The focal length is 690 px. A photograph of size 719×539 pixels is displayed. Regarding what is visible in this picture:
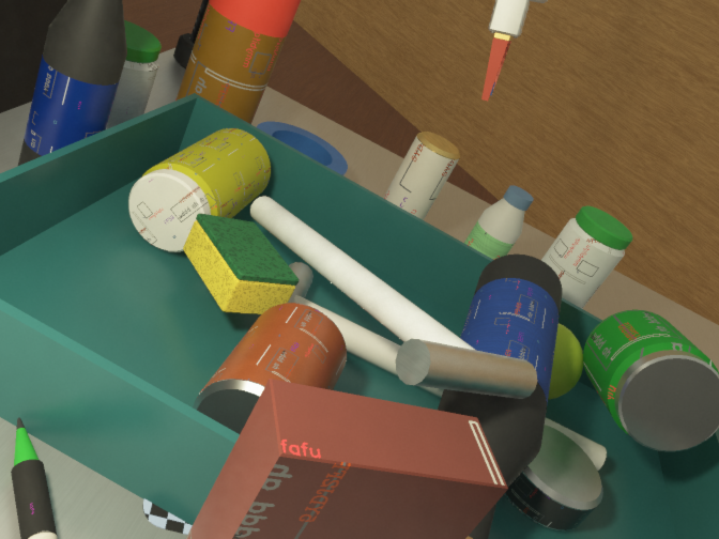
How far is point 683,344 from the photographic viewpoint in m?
0.551

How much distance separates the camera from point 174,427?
375 mm

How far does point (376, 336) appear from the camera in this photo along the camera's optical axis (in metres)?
0.596

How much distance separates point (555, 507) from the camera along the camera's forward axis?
52.0 centimetres

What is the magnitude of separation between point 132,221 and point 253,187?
11.6cm

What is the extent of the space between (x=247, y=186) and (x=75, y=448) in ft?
1.023

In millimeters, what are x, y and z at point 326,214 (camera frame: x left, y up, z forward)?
(35, 59, 737)

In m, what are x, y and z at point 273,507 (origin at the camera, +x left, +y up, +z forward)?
(0.032, -0.087, 0.254)

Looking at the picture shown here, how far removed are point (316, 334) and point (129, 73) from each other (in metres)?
0.340

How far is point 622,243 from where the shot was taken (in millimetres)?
712

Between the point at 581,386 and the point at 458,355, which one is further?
the point at 581,386

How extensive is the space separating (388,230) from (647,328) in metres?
0.270

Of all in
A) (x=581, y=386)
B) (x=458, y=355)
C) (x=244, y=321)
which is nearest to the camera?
(x=458, y=355)

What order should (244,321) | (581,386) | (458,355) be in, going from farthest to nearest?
(581,386) → (244,321) → (458,355)

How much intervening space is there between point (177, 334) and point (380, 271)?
278 millimetres

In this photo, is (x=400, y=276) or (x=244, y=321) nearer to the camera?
(x=244, y=321)

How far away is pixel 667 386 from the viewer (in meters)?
0.540

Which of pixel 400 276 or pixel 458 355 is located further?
pixel 400 276

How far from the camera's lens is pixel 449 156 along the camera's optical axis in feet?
2.437

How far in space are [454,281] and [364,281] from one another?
24.7cm

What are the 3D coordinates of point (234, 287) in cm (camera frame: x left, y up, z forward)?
(9.2, -1.3, 51.1)

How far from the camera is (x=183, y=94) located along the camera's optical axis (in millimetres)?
760

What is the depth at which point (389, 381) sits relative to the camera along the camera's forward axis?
0.598m
